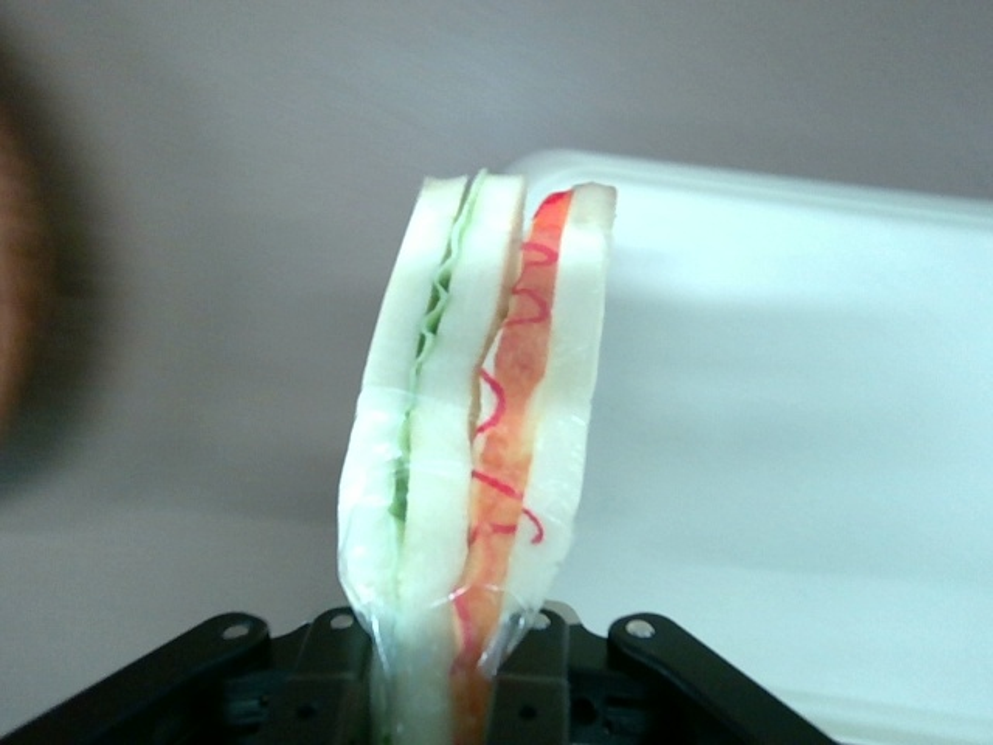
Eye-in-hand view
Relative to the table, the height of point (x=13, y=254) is 3.8 centimetres.
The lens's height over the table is 26.7 centimetres.
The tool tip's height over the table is 12.7 centimetres.
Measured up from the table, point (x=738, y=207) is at 0.0 centimetres.
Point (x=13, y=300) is 3.8 centimetres above the table.
